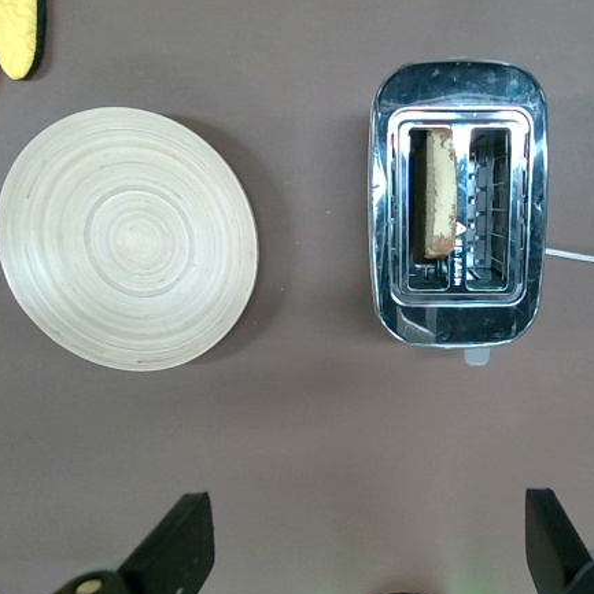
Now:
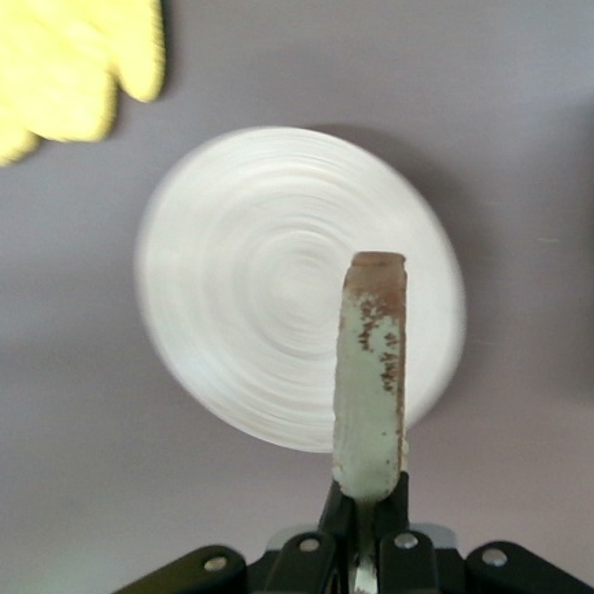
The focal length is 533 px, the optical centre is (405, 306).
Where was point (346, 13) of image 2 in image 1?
[188, 38]
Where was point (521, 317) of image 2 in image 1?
[308, 269]
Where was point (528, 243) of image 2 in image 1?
[312, 213]
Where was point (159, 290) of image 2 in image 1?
[11, 229]
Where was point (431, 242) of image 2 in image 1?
[238, 202]
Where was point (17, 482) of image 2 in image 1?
out of view
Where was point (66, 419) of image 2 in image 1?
out of view
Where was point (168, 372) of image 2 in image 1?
[9, 311]
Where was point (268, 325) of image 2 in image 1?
[106, 268]
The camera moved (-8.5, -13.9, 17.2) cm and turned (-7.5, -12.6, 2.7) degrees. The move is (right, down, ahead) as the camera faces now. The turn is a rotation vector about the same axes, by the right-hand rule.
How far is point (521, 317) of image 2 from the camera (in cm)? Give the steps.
In image 1: (308, 269)
Lens distortion: small
Corrected for the turn = (308, 269) rotated by (7.5, 12.6, -2.7) degrees = (422, 201)
Parallax in y = 201 - 317 = -116 px
Pixels from centre = 201 - 306 = -105 px
Depth = (focal length * move down - pixels from centre * move ahead) / parallax = (533 * (-13.9) - (-105) * 17.2) / (-116) = (-7408.7 - (-1806)) / (-116) = -5602.7 / (-116) = 48.3 cm
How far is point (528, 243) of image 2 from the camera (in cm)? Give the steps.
In image 1: (312, 213)
Lens distortion: small
Corrected for the turn = (312, 213) rotated by (7.5, 12.6, -2.7) degrees = (423, 143)
Parallax in x = 423 - 528 = -105 px
Pixels from centre = 423 - 405 = 18 px
Depth = (focal length * move right - pixels from centre * move ahead) / parallax = (533 * (-8.5) - 18 * 17.2) / (-105) = (-4530.5 - 309.6) / (-105) = -4840.1 / (-105) = 46.1 cm
